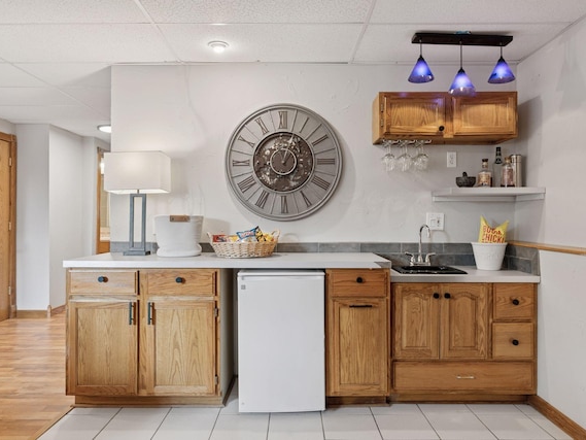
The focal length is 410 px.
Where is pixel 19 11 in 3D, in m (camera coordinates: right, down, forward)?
(-1.46, -1.11, 2.16)

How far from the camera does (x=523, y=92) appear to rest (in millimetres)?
2838

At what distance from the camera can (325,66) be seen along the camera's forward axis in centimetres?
294

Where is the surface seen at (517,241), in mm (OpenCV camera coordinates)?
(1580, 152, 2862)

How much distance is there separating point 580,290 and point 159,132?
2810mm

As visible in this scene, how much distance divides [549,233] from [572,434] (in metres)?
1.13

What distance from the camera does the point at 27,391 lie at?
2.70m

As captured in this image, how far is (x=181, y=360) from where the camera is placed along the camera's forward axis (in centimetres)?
239

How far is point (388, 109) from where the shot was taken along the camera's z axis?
2.66 meters

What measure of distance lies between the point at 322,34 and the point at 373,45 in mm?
376

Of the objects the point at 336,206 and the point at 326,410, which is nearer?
the point at 326,410

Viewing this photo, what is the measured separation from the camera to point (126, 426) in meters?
2.26

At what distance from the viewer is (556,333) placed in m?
2.31

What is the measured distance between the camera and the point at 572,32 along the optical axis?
2346mm

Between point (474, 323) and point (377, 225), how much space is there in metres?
0.90

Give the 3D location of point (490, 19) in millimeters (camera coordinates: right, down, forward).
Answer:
(1110, -1128, 2282)

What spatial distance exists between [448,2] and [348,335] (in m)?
1.89

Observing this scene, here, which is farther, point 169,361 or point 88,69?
point 88,69

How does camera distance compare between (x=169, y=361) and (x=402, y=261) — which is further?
(x=402, y=261)

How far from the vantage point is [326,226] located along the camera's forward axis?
9.68 ft

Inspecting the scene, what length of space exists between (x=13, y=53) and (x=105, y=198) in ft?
10.4
